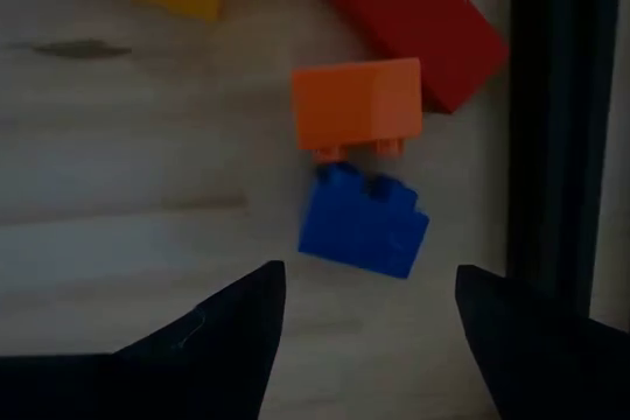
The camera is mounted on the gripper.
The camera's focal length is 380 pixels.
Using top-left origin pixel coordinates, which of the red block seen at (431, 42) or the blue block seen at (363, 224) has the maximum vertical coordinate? The blue block
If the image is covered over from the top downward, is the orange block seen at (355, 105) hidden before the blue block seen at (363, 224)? Yes
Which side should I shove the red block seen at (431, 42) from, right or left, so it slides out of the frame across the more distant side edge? Right
